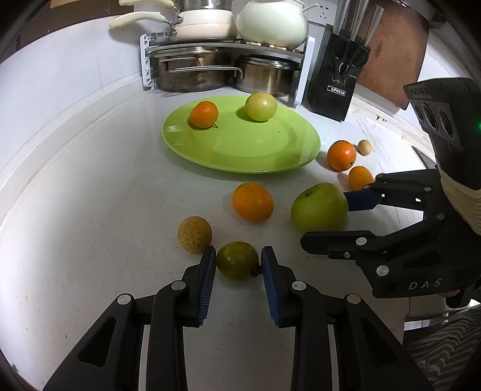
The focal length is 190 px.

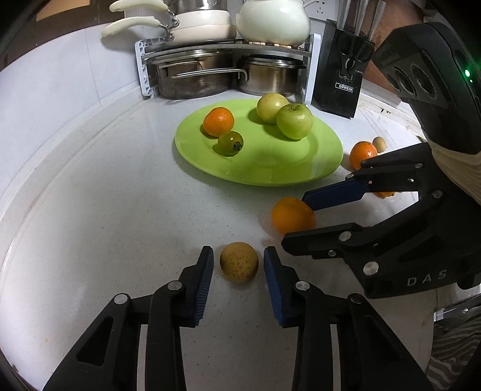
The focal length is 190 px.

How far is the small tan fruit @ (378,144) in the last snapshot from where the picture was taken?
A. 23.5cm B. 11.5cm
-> A.
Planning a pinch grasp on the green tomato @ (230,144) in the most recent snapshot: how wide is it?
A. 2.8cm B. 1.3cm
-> A.
